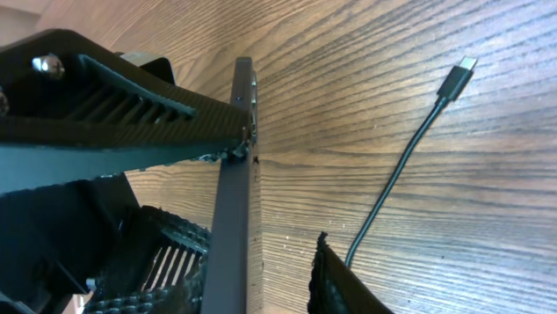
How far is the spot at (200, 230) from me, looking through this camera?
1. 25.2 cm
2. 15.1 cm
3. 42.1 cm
2

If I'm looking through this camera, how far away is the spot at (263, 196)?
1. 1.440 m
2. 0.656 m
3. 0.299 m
3

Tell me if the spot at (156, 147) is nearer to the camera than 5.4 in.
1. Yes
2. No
1

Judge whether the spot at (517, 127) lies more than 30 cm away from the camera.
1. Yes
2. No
2

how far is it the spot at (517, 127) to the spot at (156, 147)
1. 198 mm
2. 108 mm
1

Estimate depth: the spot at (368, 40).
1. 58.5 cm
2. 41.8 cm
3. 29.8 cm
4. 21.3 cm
4

